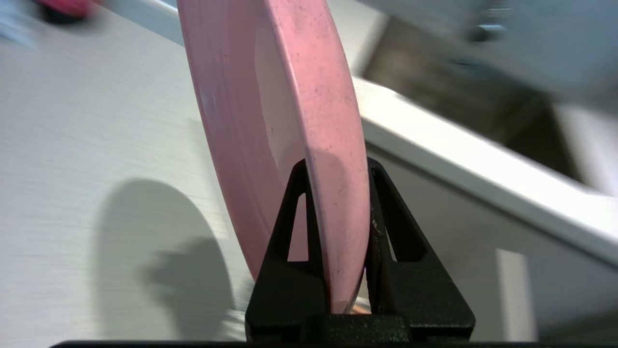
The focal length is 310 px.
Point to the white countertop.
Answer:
(73, 145)

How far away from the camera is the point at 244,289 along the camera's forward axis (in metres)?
0.284

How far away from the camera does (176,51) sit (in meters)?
0.449

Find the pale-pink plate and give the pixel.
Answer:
(271,97)
